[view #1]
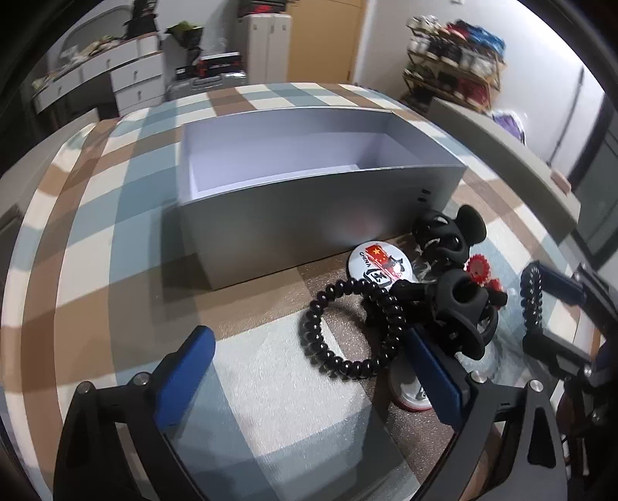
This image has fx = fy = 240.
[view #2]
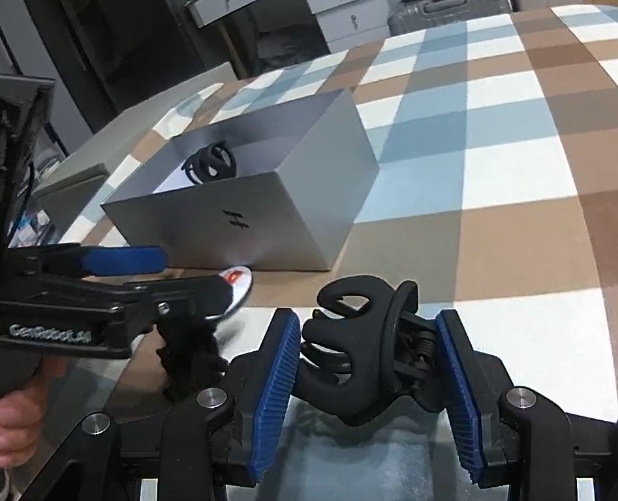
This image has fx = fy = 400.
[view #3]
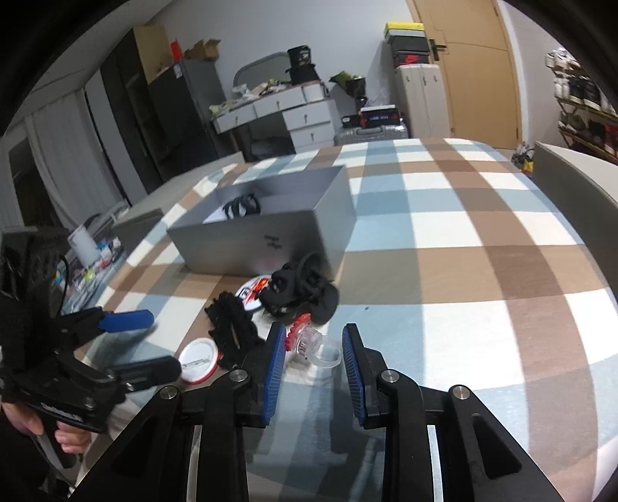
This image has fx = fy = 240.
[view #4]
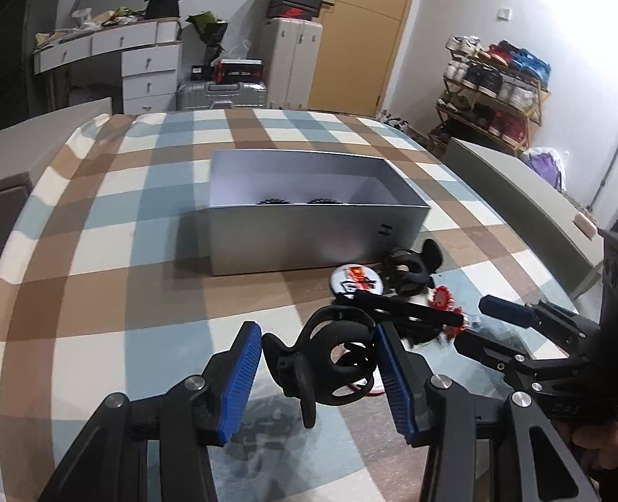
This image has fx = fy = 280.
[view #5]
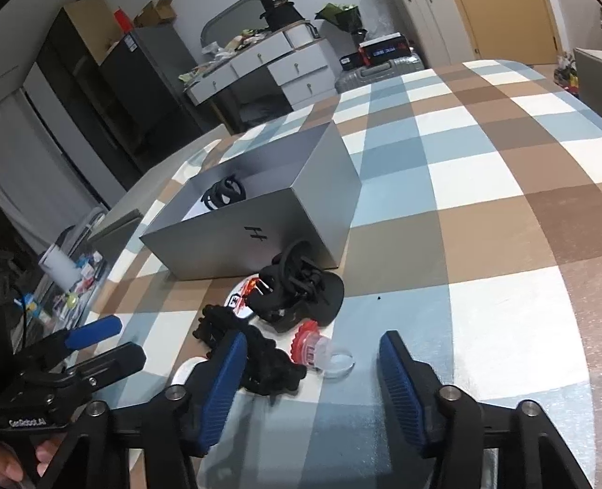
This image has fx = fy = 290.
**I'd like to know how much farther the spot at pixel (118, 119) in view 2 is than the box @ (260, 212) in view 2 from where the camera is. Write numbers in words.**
Twenty-six inches.

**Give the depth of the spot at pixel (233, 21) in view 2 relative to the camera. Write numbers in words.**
Seventy-eight inches.

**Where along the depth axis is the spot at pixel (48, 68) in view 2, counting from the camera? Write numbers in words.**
Ninety-three inches.

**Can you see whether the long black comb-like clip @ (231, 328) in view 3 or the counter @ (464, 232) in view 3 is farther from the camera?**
The counter.

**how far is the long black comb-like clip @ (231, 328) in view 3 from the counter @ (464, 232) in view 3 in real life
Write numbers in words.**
Nine inches.

